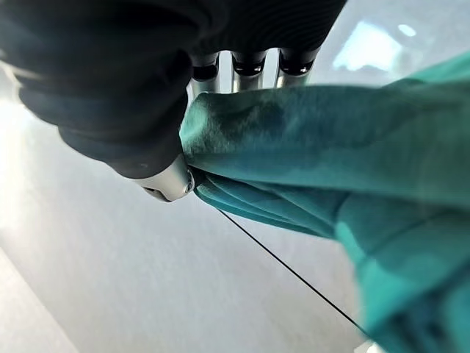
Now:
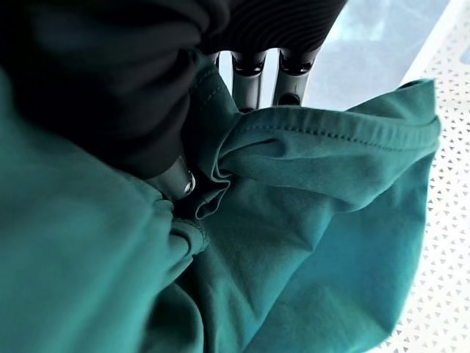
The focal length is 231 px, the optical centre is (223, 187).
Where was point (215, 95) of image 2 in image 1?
moved
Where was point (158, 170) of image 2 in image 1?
on the gripper
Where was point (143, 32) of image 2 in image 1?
on the gripper
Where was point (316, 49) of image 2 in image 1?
on the gripper
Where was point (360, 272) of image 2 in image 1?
out of view
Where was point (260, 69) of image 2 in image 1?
on the gripper
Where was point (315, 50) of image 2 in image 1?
on the gripper
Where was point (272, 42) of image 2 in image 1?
on the gripper
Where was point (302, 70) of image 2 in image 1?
on the gripper
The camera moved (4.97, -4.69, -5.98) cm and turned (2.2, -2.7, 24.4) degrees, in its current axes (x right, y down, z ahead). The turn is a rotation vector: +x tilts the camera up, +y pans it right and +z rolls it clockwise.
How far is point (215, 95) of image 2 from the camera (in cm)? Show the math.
In image 1: it moved, so can't triangulate
Depth by eye ~ 9.2 cm
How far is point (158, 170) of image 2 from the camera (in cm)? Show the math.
In image 1: it moves with the camera, so can't triangulate
Depth by eye ~ 7.5 cm
